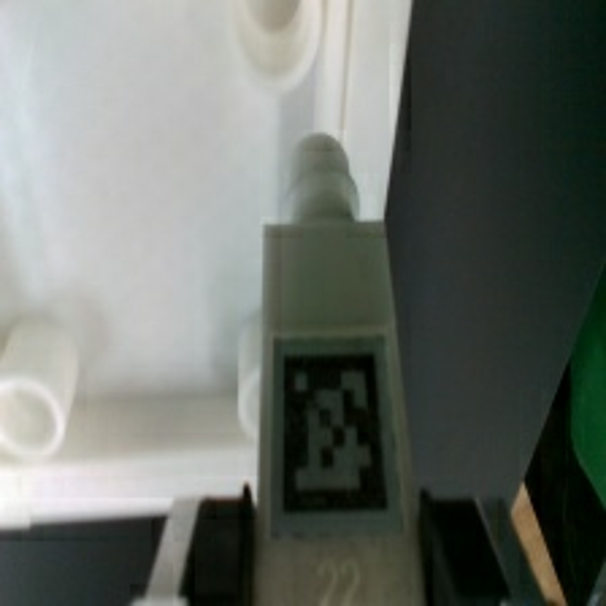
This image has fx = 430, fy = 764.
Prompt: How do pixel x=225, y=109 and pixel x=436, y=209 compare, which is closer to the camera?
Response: Pixel x=225, y=109 is closer to the camera.

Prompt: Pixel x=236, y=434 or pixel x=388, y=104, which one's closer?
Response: I'd say pixel x=388, y=104.

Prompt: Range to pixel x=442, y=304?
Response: It's about 25.1 cm away.

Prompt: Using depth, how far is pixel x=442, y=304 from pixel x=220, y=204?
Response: Approximately 13.2 cm.

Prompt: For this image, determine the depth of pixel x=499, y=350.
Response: 27.1 cm.

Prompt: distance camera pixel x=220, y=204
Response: Around 20.7 cm.

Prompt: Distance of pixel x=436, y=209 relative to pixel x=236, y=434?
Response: They're about 12.7 cm apart.

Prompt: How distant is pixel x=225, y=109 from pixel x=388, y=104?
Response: 7.1 cm

